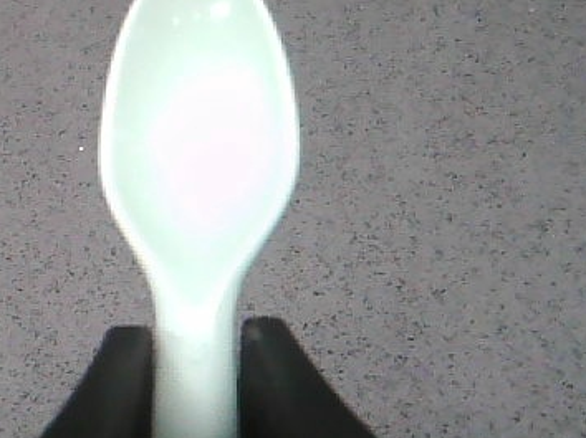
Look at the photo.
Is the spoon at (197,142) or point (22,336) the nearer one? spoon at (197,142)
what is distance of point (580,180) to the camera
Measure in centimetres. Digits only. 50.5
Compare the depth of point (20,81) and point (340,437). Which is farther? point (20,81)
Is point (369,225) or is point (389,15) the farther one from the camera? point (389,15)
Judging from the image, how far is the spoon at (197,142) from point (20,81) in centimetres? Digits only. 43.9
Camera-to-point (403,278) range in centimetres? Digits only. 46.1
